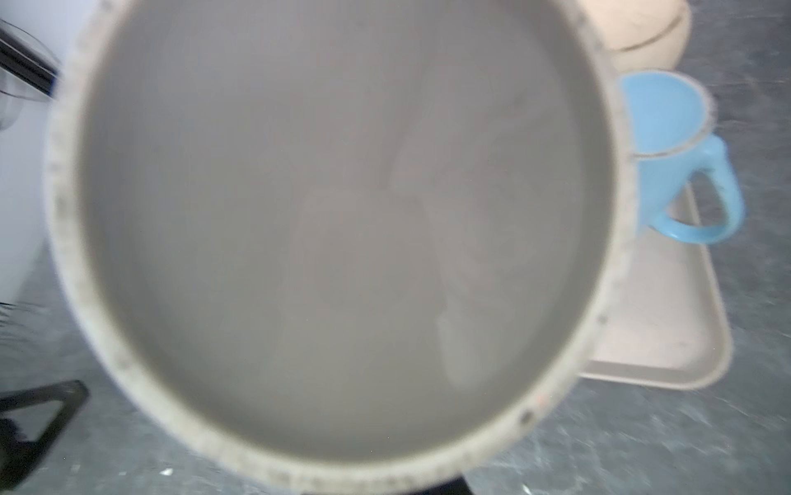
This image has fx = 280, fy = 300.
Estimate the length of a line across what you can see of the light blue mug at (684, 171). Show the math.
Actual size ≈ 10.9 cm
Edges: (672, 72), (694, 242)
Size in the image = √((694 − 672)² + (242 − 72)²) = 171 px
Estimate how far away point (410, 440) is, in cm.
6.8
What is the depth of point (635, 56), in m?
0.171
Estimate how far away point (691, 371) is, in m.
0.183
